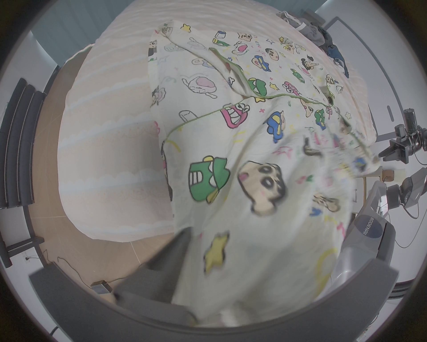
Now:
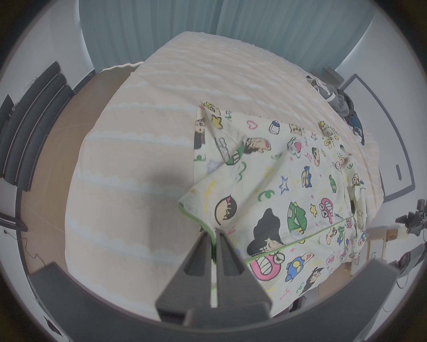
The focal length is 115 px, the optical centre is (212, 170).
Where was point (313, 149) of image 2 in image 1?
[268, 49]
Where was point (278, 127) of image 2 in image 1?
[224, 34]
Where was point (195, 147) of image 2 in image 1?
[148, 55]
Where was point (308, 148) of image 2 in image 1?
[261, 48]
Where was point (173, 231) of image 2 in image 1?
[132, 103]
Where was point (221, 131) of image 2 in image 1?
[169, 42]
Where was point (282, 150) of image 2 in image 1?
[228, 47]
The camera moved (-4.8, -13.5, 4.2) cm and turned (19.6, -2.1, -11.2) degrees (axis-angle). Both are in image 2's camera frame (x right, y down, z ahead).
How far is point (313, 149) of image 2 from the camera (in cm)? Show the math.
In image 1: (268, 49)
Lens distortion: too large to triangulate
Depth ≈ 21.5 cm
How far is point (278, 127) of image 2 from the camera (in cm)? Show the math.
In image 1: (224, 34)
Lens distortion: too large to triangulate
Depth ≈ 21.1 cm
